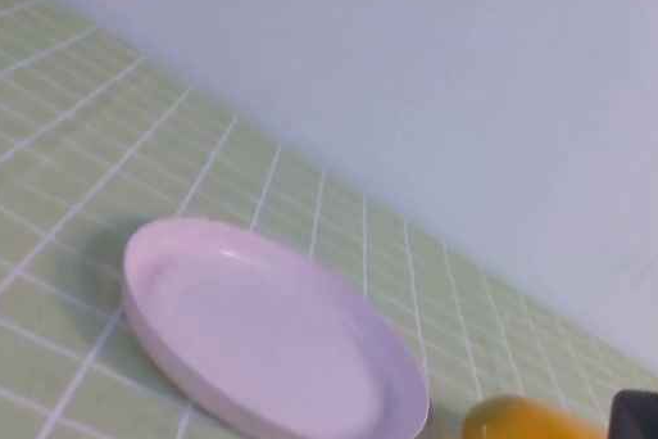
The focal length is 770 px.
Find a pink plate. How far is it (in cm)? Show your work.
Position in the image: (271, 344)
Endpoints: (124, 256), (417, 431)
Size in pixels = sqrt((417 - 124)^2 + (431 - 256)^2) = 341 px
Physical size ≈ 17.6 cm
Depth = focal length * physical size / size in pixels = 770 * 17.6 / 341 = 39.7 cm
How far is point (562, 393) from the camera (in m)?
0.636
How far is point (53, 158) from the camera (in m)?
0.475
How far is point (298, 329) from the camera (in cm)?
46.2
